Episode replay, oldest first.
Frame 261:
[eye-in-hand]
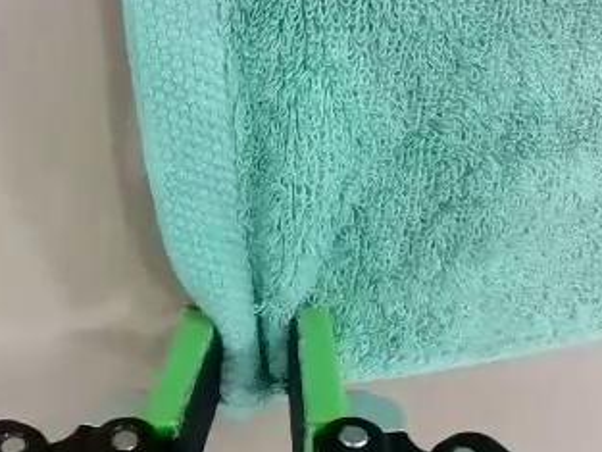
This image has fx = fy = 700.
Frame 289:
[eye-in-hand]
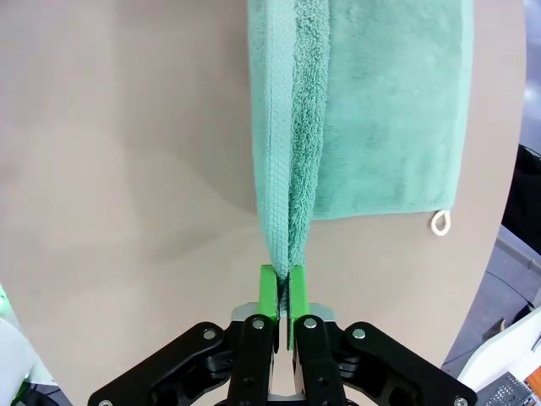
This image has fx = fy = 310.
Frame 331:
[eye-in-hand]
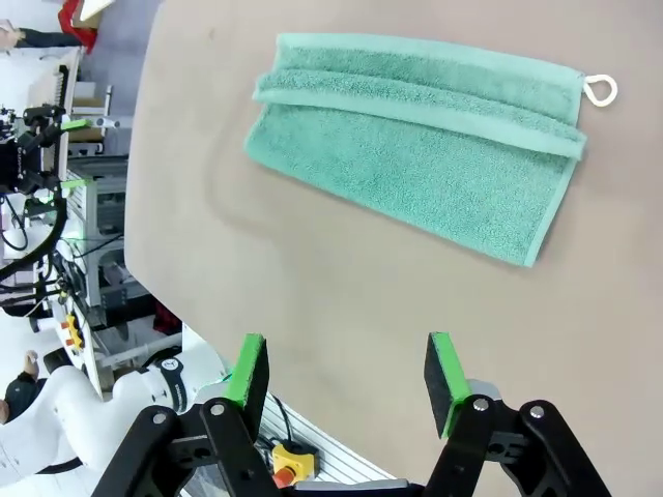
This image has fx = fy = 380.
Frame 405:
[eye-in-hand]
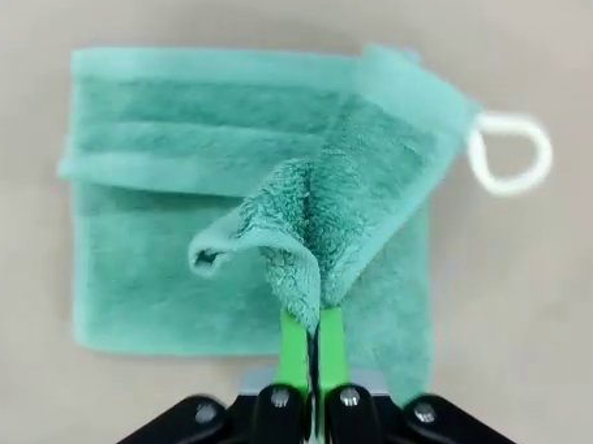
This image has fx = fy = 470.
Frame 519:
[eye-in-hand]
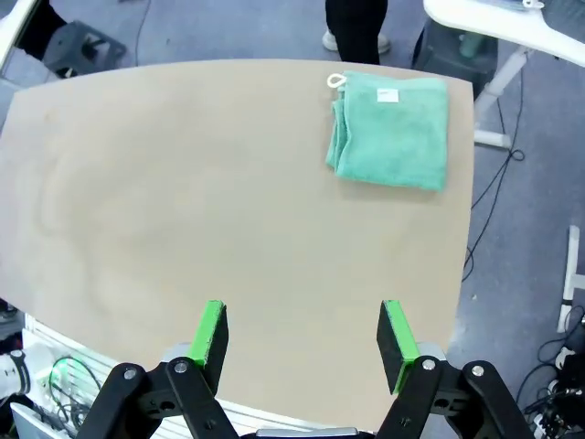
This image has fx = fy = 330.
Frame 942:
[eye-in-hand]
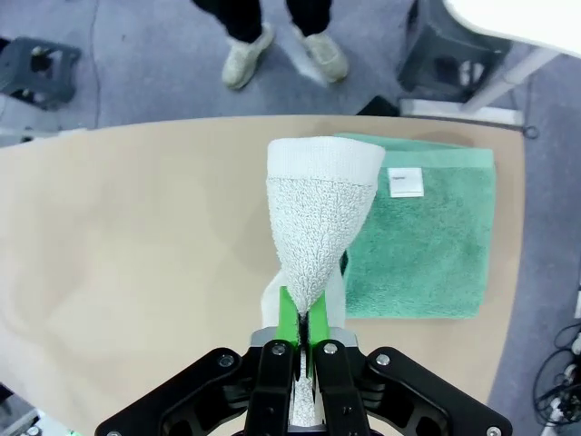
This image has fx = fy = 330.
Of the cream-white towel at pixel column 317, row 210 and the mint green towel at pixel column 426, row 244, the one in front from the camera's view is the cream-white towel.
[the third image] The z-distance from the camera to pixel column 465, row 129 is 29.8 centimetres.
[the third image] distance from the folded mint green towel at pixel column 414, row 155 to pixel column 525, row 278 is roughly 14.9 centimetres
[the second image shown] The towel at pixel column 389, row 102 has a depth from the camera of 23.3 centimetres.
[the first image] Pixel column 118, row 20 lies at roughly 11.8 centimetres from the camera.
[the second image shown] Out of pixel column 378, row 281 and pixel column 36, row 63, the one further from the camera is pixel column 378, row 281.
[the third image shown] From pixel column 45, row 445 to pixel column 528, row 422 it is 76.6 centimetres.
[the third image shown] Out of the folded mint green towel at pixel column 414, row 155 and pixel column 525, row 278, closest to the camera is pixel column 525, row 278.
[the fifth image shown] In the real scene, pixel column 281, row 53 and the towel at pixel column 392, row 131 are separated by 126.1 centimetres, point to point.
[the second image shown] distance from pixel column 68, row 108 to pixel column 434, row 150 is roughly 31.4 centimetres
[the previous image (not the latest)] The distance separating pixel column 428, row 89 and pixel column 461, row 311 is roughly 111.5 centimetres.
